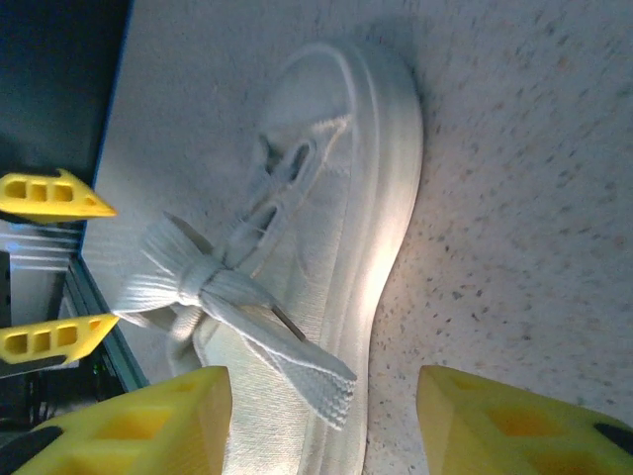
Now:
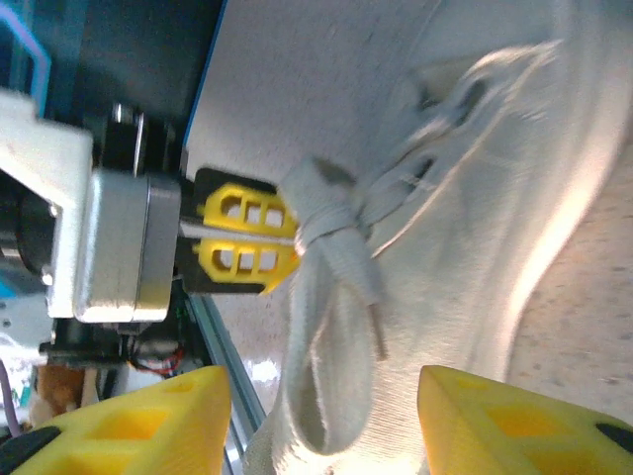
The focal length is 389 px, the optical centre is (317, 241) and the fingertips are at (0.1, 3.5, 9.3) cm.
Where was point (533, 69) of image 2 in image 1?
[338, 136]
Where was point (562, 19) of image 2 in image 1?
[353, 98]
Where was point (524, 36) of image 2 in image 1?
[330, 110]
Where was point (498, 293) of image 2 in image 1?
[337, 312]
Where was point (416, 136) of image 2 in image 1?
[264, 190]
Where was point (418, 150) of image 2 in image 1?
[265, 203]
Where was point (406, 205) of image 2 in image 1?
[258, 249]
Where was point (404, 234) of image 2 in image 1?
[259, 272]
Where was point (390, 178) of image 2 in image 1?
[245, 228]
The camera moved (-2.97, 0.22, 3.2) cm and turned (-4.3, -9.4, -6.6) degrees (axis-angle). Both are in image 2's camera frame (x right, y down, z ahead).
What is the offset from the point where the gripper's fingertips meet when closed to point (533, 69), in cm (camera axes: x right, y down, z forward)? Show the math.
In image 1: (338, 136)
Lens distortion: small
Without the rotation = (338, 136) rotated by (4.3, 9.4, 6.6) degrees = (419, 108)
Shift in x = 419 − 533 = -114 px
Pixels from centre = 419 − 317 = 102 px
Depth = (focal length × move right − pixels from centre × move ahead) ÷ shift = (389 × (-2.97) − 102 × 3.2) ÷ (-114) = (-1155.33 − 326.4) ÷ (-114) = -1481.73 ÷ (-114) = 13.0 cm
Right of the camera ≈ 7.3 cm
Down from the camera ≈ -5.9 cm
Offset = (right, down, depth) − fingertips = (7.3, -5.9, 13.0) − (0.1, 3.5, 9.3) = (7.2, -9.4, 3.7) cm
Would the fingertips close on that exact spot? no
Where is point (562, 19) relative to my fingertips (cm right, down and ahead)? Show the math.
In image 1: (353, 98)
Lens distortion: small
Without the rotation = (353, 98) rotated by (4.3, 9.4, 6.6) degrees = (440, 68)
Shift in x = 440 − 562 = -122 px
Pixels from centre = 440 − 317 = 123 px
Depth = (focal length × move right − pixels from centre × move ahead) ÷ shift = (389 × (-2.97) − 123 × 3.2) ÷ (-122) = (-1155.33 − 393.6) ÷ (-122) = -1548.93 ÷ (-122) = 12.7 cm
Right of the camera ≈ 8.1 cm
Down from the camera ≈ -7.4 cm
Offset = (right, down, depth) − fingertips = (8.1, -7.4, 12.7) − (0.1, 3.5, 9.3) = (8.0, -10.9, 3.4) cm
Would the fingertips close on that exact spot? no
